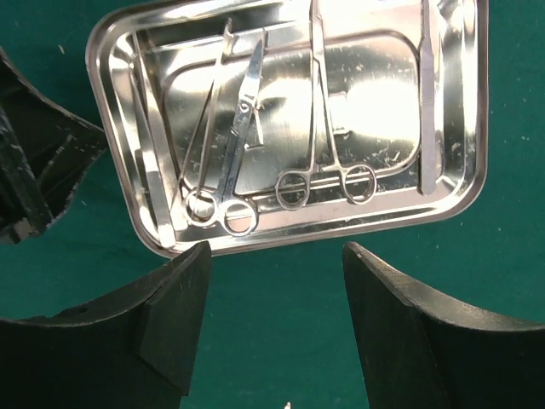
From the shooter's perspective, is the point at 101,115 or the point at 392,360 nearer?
the point at 392,360

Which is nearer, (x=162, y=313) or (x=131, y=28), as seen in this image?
(x=162, y=313)

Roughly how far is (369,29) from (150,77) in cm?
14.4

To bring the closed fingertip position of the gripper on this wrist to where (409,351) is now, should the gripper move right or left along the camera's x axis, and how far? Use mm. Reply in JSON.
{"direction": "right", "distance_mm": 31}

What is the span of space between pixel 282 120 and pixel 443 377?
190 millimetres

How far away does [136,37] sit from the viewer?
21.1cm

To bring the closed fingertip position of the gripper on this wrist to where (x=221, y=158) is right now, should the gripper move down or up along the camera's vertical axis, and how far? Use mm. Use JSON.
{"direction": "up", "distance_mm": 53}

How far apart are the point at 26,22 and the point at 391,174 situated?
0.257 meters

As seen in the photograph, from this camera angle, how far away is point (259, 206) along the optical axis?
0.240 metres

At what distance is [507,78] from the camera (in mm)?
220

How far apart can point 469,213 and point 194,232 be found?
202 mm

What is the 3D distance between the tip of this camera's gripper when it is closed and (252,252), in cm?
10.4

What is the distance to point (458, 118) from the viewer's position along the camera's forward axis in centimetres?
22.6

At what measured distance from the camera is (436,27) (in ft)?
0.690

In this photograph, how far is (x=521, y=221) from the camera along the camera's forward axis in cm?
24.7

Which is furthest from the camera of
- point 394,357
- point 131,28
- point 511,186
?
point 511,186

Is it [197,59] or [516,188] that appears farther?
[516,188]

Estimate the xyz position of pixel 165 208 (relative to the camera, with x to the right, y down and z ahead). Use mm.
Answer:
(-81, -1, 238)

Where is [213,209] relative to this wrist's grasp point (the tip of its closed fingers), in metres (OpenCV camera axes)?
(-0.046, -0.018, 0.090)

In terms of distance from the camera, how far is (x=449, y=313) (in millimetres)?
71

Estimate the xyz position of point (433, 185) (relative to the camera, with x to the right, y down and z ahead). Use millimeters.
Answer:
(110, -18, 238)

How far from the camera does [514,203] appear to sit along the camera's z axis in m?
0.243

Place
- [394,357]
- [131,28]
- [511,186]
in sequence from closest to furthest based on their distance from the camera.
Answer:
1. [394,357]
2. [131,28]
3. [511,186]

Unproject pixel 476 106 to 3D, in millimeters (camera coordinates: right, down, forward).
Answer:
(133, -70, 224)

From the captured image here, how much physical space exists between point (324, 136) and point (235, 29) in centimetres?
8.9

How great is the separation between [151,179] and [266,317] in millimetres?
137

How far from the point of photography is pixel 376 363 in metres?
0.100
